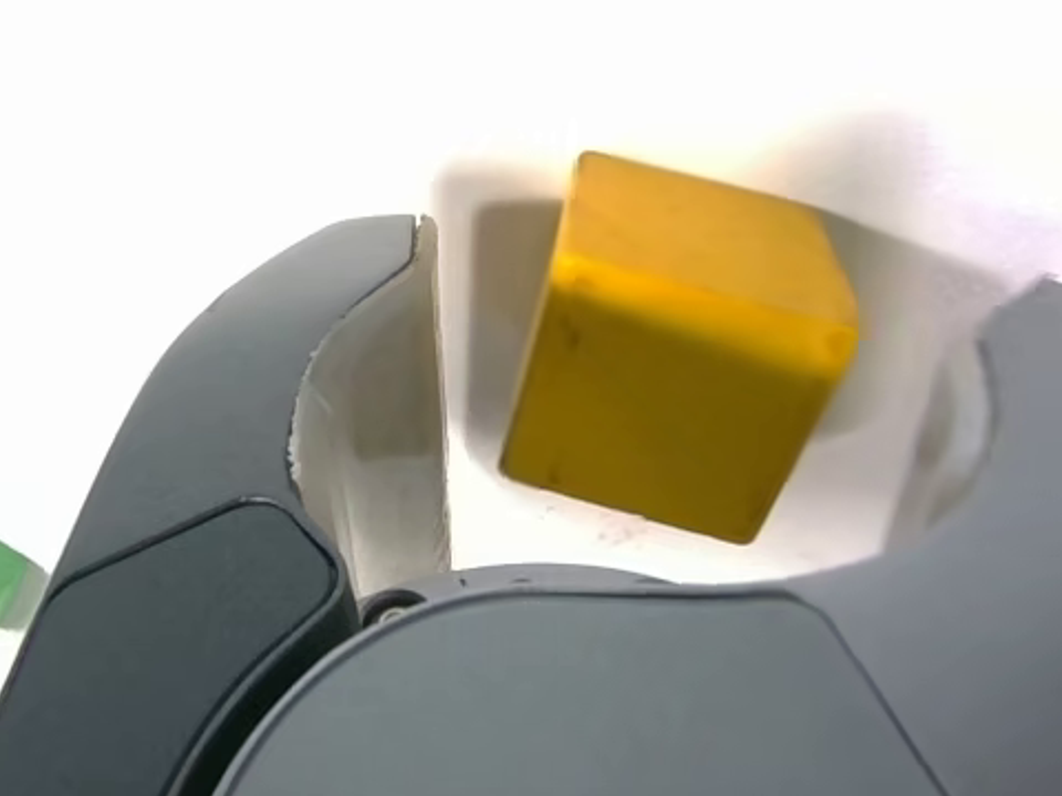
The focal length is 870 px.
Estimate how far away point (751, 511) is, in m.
0.122
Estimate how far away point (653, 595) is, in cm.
6.1
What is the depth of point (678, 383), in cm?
11.5
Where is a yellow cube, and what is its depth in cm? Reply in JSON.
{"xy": [675, 352], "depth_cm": 11.3}
